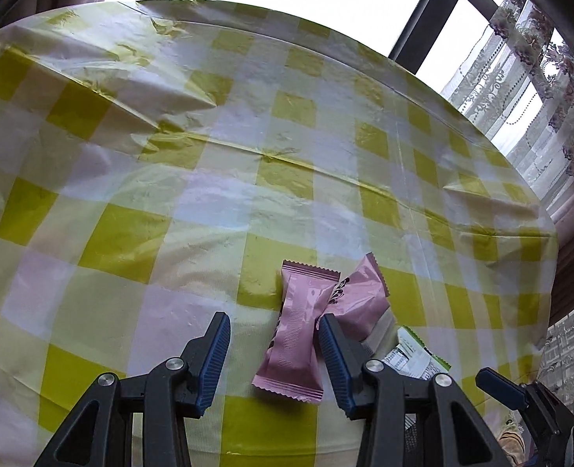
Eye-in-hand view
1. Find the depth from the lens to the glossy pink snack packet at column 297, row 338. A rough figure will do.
12 centimeters.
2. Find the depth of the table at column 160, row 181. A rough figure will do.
17 centimeters.
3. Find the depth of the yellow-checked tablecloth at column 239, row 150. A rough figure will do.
22 centimeters.
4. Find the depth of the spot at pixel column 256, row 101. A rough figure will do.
26 centimeters.
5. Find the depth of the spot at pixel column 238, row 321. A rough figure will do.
13 centimeters.
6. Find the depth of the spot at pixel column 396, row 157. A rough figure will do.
31 centimeters.
